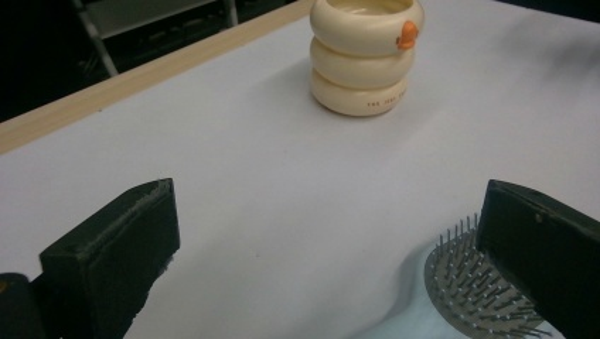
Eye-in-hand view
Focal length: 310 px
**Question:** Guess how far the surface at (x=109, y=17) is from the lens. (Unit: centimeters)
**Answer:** The surface at (x=109, y=17) sits about 141.6 centimeters away.

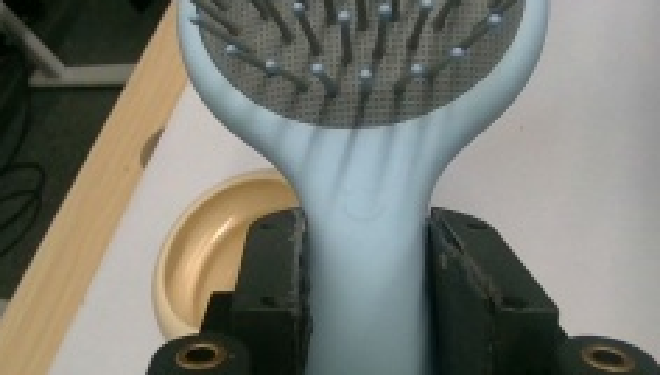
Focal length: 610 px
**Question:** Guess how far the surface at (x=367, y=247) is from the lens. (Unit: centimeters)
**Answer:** The surface at (x=367, y=247) sits about 9.1 centimeters away.

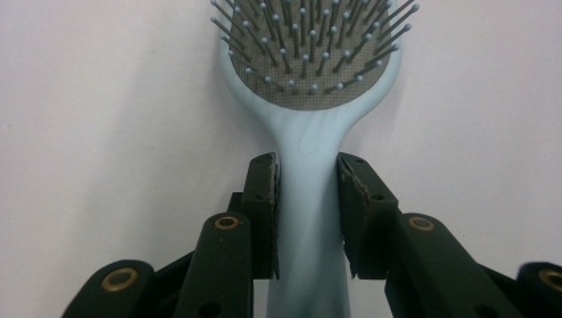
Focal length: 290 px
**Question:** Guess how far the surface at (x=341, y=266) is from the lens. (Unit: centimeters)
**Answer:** The surface at (x=341, y=266) sits about 8.1 centimeters away.

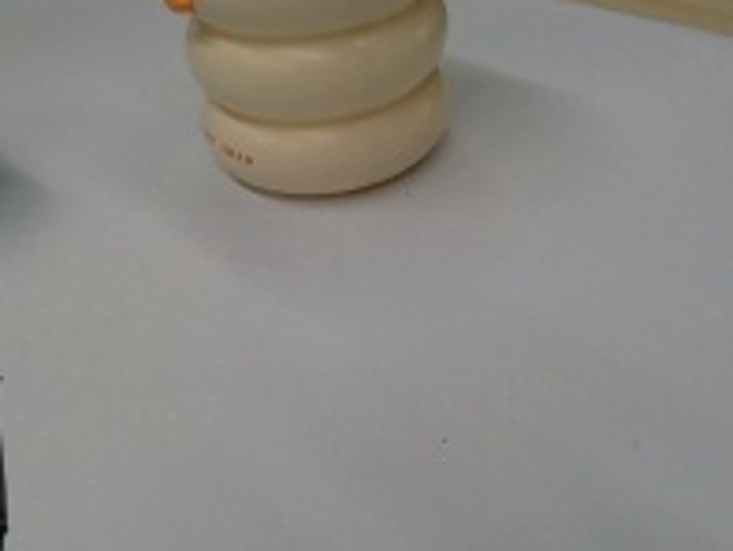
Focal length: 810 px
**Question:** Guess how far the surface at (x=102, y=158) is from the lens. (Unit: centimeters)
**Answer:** The surface at (x=102, y=158) sits about 36.5 centimeters away.

